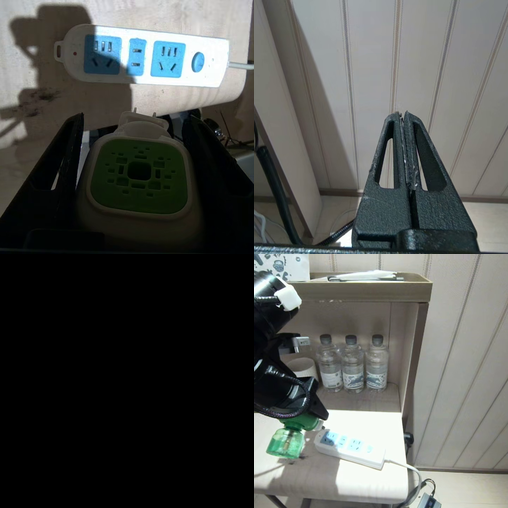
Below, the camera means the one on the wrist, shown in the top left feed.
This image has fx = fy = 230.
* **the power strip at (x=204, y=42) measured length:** 7.3 in
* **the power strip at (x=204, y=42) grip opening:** 2.0 in
